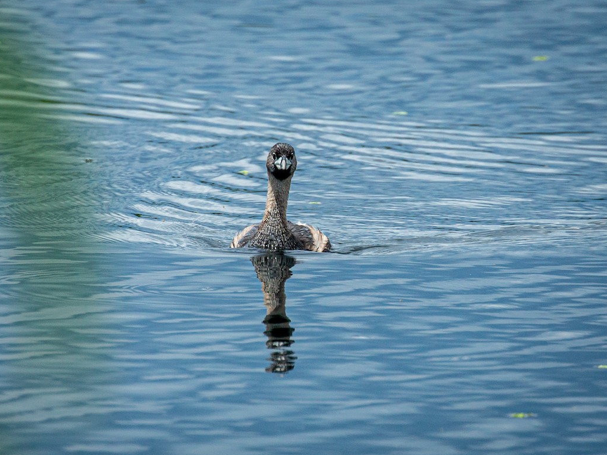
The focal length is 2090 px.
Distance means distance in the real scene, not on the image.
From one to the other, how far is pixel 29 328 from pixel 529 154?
3664cm

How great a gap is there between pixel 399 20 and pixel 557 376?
48776mm

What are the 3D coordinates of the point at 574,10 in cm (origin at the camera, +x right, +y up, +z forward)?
(907, 727, 6995)

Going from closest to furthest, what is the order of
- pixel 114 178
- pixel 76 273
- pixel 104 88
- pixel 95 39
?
pixel 76 273 < pixel 114 178 < pixel 104 88 < pixel 95 39

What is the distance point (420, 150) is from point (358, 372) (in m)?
23.1

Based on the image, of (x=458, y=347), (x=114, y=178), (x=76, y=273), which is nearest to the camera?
(x=76, y=273)

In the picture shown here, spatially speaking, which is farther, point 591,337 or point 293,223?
point 293,223

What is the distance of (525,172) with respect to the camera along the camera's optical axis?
38850 millimetres

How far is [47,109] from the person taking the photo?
17.4ft

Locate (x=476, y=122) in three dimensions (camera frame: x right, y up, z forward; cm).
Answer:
(381, 231, 4616)

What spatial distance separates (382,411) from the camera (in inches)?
683

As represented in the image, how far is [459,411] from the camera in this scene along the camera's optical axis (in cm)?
1737

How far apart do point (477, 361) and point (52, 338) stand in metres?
14.0

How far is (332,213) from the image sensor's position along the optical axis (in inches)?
1388

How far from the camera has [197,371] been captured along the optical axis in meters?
19.1

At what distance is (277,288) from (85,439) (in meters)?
9.58

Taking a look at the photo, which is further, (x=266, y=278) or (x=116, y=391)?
(x=266, y=278)

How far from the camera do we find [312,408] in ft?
57.5

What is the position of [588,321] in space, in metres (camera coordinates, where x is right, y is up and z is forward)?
(3.05, -1.01, 22.39)

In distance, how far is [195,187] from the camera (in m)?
37.8

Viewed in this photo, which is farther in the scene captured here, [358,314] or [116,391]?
[358,314]

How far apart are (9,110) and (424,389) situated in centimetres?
1411

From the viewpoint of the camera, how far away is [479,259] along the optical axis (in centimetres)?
2849
